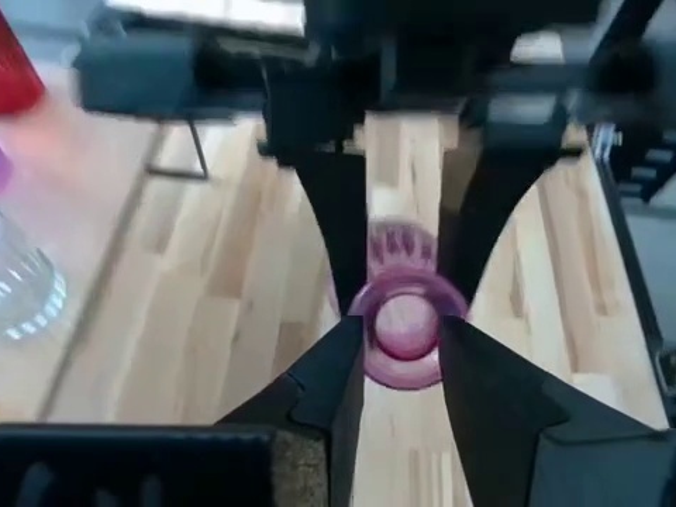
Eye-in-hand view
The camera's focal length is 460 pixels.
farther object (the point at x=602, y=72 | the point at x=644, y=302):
point at x=644, y=302
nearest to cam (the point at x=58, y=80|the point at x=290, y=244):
point at x=58, y=80
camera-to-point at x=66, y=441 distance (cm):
3.6
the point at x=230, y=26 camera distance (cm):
71.3
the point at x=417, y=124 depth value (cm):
65.0
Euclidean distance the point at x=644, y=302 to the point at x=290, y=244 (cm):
42.3
